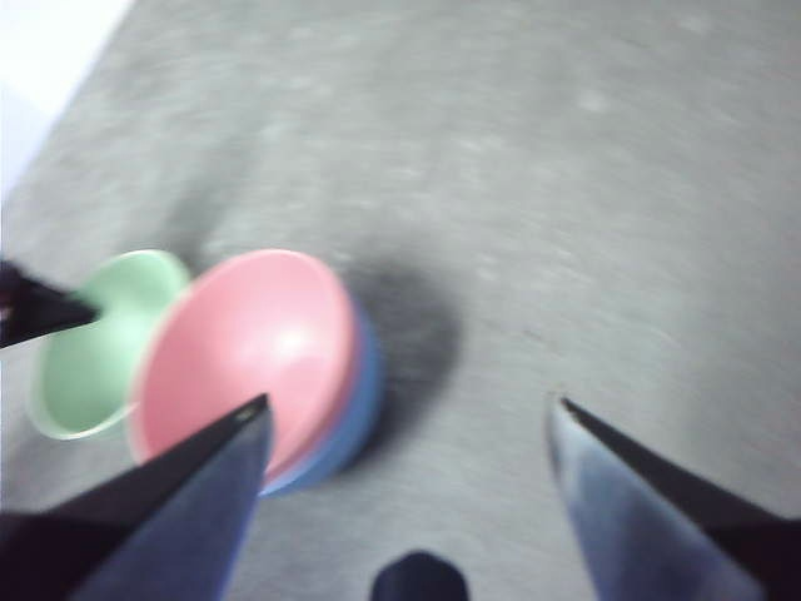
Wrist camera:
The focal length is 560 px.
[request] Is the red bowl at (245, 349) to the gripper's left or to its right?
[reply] left
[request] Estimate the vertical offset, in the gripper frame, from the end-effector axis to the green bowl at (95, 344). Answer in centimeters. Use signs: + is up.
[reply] -12.9
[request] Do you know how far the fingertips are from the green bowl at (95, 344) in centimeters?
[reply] 41.5
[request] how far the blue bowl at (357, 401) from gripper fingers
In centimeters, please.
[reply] 17.4
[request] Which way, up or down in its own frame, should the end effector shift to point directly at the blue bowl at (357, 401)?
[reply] down
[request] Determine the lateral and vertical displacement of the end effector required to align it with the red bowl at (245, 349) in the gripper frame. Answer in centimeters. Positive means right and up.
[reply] -11.5, -10.5
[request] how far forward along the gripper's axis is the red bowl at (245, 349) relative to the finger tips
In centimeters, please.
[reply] 24.2
